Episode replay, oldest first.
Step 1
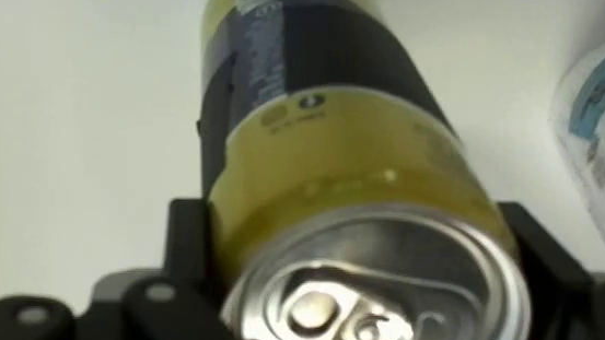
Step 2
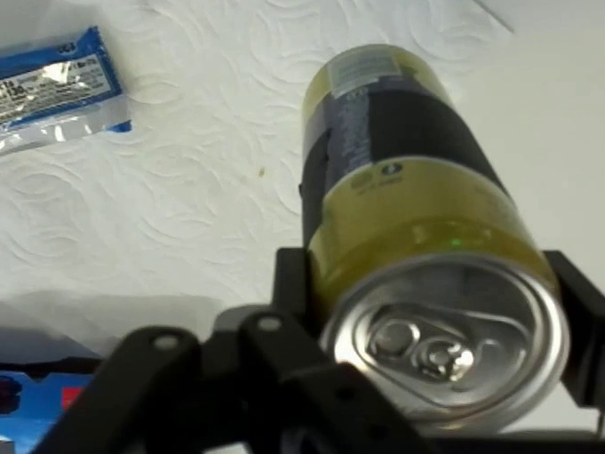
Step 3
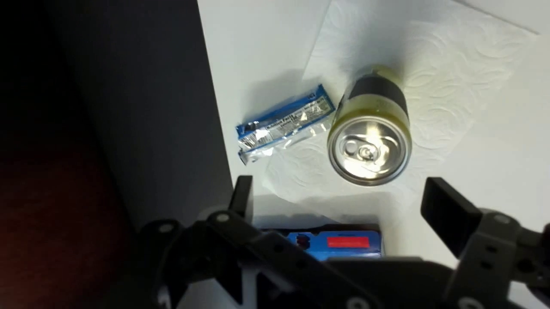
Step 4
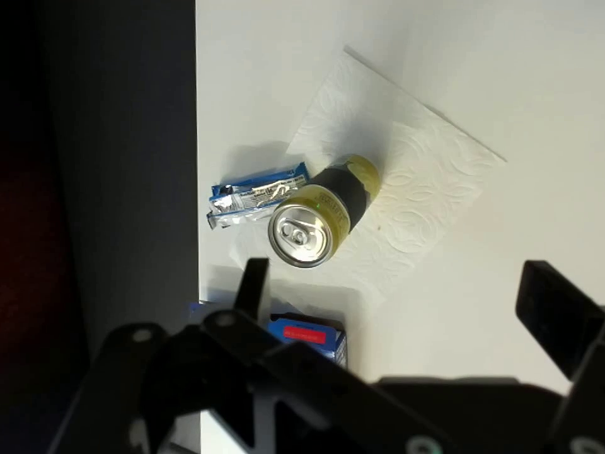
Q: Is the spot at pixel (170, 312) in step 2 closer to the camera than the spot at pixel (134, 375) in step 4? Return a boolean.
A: False
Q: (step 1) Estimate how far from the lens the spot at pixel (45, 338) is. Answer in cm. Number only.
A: 11
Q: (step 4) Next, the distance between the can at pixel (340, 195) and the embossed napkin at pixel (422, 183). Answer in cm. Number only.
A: 12
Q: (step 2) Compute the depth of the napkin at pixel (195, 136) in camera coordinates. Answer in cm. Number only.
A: 33
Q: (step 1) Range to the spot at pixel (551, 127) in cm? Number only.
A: 30
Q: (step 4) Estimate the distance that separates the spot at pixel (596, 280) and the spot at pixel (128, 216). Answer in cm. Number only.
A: 78
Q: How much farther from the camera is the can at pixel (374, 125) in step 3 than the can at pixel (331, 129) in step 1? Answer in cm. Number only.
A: 6
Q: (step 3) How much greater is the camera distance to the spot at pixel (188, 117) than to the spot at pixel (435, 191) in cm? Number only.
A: 53
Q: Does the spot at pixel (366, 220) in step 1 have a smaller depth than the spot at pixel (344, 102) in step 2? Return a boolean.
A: True
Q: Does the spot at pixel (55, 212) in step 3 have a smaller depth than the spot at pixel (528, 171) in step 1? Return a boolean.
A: False
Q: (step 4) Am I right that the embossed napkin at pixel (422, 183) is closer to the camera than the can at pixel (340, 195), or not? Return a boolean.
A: False
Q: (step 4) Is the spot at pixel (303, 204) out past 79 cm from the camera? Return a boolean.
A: False
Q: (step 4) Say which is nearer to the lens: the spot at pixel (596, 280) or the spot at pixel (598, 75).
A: spot at pixel (598, 75)
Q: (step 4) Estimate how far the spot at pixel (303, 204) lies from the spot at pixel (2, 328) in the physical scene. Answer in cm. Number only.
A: 85
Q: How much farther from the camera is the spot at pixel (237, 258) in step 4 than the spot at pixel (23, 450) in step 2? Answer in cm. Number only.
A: 20
